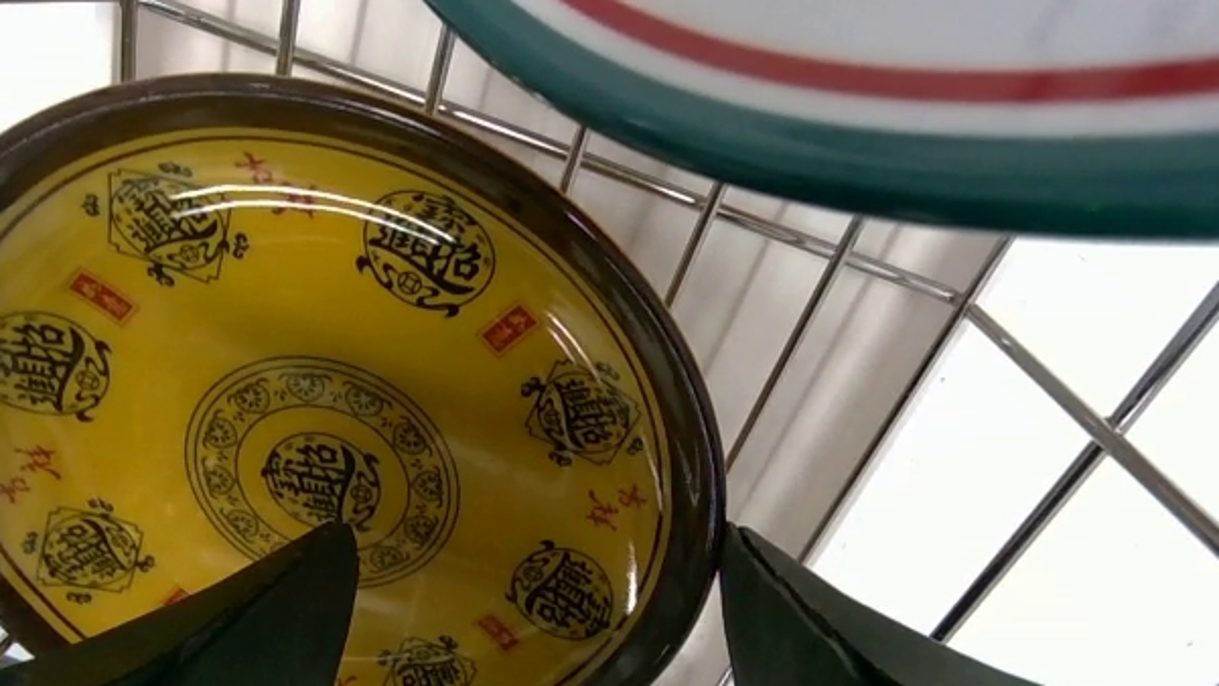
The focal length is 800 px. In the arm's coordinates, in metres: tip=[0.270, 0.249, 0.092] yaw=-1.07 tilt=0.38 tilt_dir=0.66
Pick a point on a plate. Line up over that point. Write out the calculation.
Plate: pixel (238, 311)
Going straight down, the gripper lands at: (537, 539)
Offset right in the image ≈ -0.053 m
Offset up in the image ≈ 0.041 m
Image right, in the arm's axes = (cos(yaw), sin(yaw)) = (cos(-1.07), sin(-1.07)) = (0.480, -0.877)
Image up, in the arm's axes = (-sin(yaw), cos(yaw)) = (0.877, 0.480)
Move = offset right · image right + offset up · image up = -0.053 · (0.480, -0.877) + 0.041 · (0.877, 0.480) = (0.011, 0.066) m
Goal = tip + move = (0.270, 0.249) + (0.011, 0.066) = (0.281, 0.315) m
Length of the move = √(0.011² + 0.066²) = 0.067 m
Lined up before the move (within 0.02 m)? 0.067 ≥ 0.02, so no
